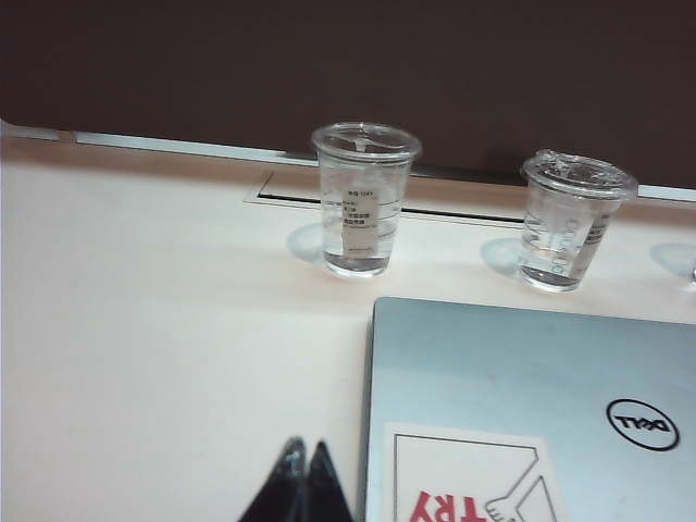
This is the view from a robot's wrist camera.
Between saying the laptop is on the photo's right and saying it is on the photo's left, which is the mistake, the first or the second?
The second.
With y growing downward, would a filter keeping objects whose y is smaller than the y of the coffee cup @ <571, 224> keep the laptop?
No.
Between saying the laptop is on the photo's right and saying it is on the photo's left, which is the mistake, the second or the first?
The second.
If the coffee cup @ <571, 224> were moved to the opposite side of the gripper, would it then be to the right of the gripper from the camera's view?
No.
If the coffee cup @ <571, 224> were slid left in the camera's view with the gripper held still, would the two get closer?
Yes.
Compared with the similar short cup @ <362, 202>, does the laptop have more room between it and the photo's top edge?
Yes.
